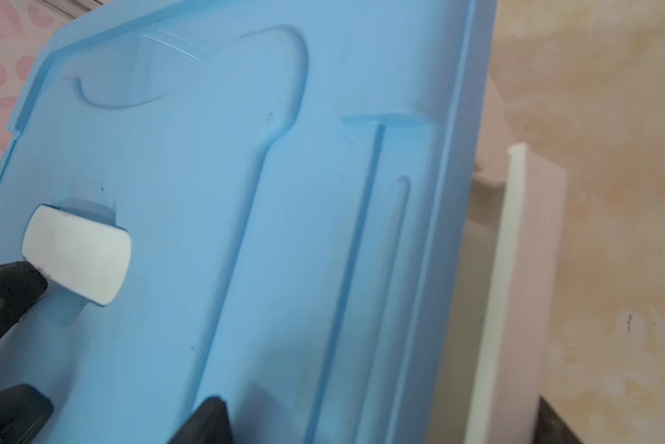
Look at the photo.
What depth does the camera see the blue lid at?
13cm

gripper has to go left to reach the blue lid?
yes

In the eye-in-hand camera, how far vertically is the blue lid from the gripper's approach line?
4cm up

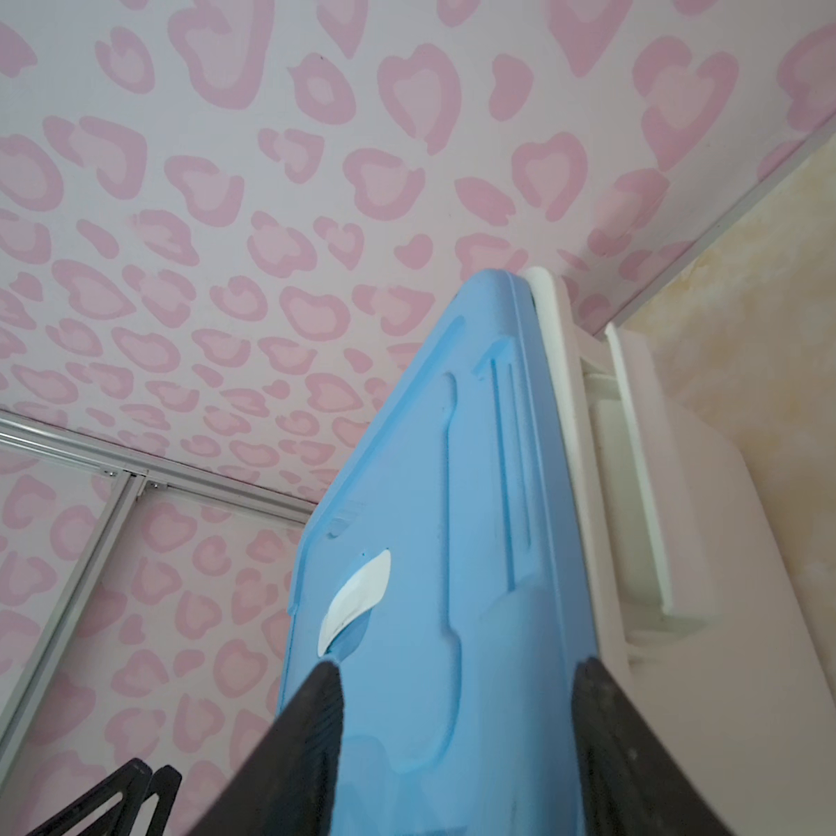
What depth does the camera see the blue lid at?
15cm

